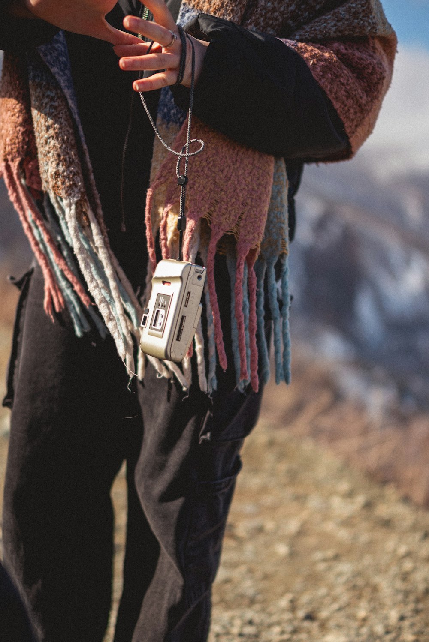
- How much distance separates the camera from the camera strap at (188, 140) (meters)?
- 0.999 m
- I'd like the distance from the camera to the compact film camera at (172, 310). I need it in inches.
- 38.1 in
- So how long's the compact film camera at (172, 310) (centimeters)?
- 11.4 cm
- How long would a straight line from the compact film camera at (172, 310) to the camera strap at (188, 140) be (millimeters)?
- 204 mm
